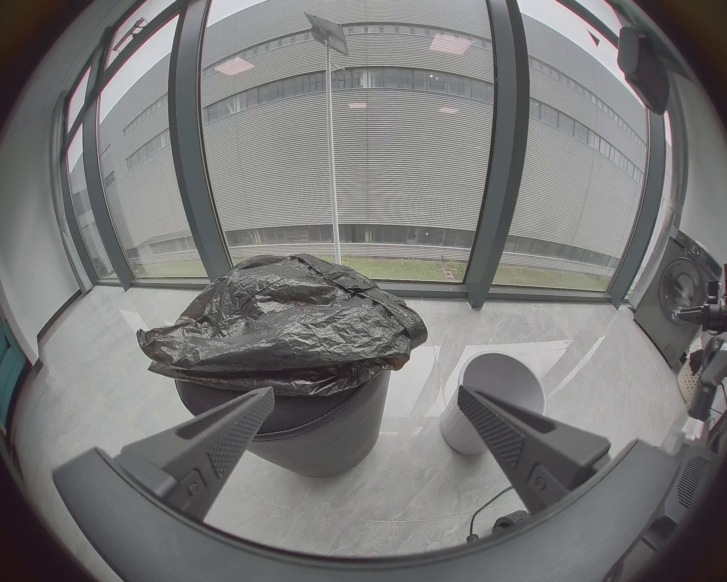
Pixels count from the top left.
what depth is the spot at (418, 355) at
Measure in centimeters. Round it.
around 72 cm
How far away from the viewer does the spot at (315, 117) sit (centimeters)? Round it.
around 59 cm
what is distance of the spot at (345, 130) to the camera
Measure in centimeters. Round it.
around 63 cm
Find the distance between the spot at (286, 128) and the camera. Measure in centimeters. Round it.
around 61 cm
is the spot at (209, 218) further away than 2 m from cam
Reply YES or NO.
NO
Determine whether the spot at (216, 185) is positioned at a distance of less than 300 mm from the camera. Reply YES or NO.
NO
